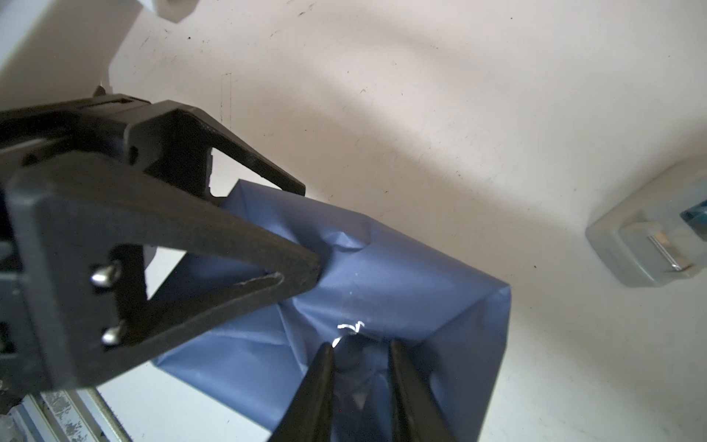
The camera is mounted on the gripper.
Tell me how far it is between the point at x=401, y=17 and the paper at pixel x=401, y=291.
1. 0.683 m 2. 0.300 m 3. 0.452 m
2
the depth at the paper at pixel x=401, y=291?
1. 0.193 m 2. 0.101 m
2
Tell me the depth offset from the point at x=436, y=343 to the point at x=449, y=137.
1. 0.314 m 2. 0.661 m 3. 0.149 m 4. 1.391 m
3
